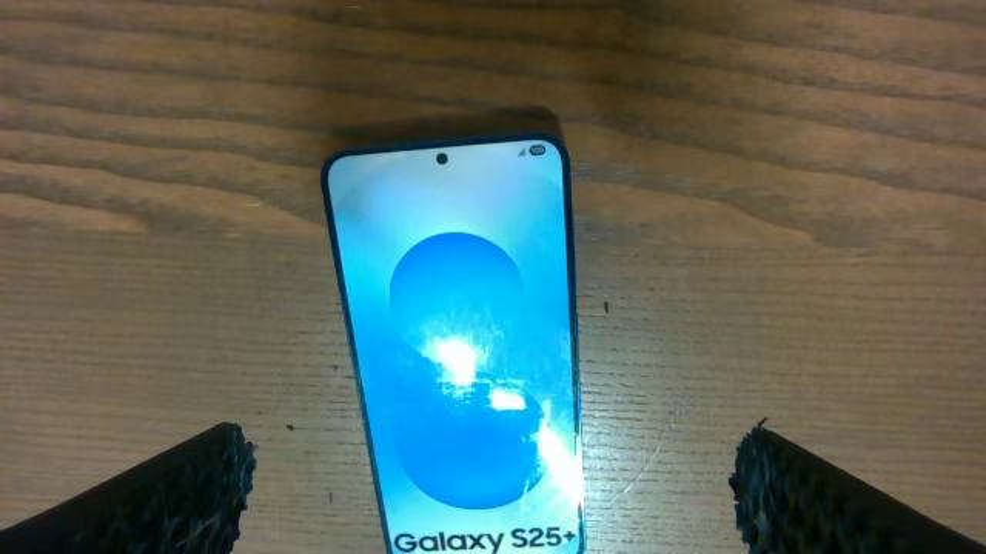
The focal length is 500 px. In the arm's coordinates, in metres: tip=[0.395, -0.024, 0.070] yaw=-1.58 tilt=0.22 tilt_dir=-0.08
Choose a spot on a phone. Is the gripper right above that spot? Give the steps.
Phone: at (455, 347)
Spot straight below the gripper: (490, 328)
Offset right in the picture ≈ -0.012 m
Offset up in the picture ≈ -0.007 m
Picture right, in the arm's axes = (cos(yaw), sin(yaw)) = (cos(-1.58), sin(-1.58)) = (-0.009, -1.000)
Picture up, in the arm's axes = (-sin(yaw), cos(yaw)) = (1.000, -0.009)
Move = offset right × picture right + offset up × picture up = -0.012 × (-0.009, -1.000) + (-0.007) × (1.000, -0.009) = (-0.007, 0.012) m
New position = tip + move = (0.395, -0.024) + (-0.007, 0.012) = (0.388, -0.012) m
Length of the move = √((-0.007)² + 0.012²) = 0.014 m
Lined up (within 0.02 m)? 0.014 < 0.02, so yes
